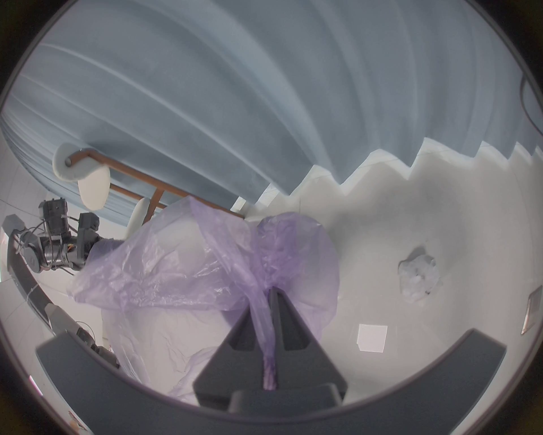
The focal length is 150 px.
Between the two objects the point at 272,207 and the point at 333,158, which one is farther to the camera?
the point at 272,207

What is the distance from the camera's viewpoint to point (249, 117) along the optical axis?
0.967 feet

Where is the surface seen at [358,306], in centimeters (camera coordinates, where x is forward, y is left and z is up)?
(29.1, -21.5, -21.7)

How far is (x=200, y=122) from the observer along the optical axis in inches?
9.77

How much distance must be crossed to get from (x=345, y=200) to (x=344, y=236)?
0.110 meters

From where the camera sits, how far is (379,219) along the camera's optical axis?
32.7 centimetres

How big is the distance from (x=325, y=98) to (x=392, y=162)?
29.3 cm

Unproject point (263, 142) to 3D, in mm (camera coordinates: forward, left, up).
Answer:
(351, 20, 195)

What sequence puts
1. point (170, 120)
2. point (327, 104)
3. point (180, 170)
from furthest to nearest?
point (180, 170) > point (170, 120) > point (327, 104)

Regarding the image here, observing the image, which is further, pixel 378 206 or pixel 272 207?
pixel 272 207

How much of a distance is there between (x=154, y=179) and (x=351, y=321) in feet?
2.290

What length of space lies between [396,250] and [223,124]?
19.49 inches

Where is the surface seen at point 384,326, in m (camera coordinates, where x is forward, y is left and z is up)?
(0.232, -0.262, -0.249)

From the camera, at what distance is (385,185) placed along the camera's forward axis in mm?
337

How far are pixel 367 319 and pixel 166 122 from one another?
725 mm

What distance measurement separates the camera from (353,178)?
0.411m

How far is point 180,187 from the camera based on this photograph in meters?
0.530

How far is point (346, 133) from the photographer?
274mm

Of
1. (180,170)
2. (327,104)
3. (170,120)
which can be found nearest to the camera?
(327,104)

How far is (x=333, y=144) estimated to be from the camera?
0.283 metres

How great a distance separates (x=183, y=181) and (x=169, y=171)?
0.231 feet

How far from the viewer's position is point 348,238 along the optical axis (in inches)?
14.52

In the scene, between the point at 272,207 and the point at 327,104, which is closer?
the point at 327,104
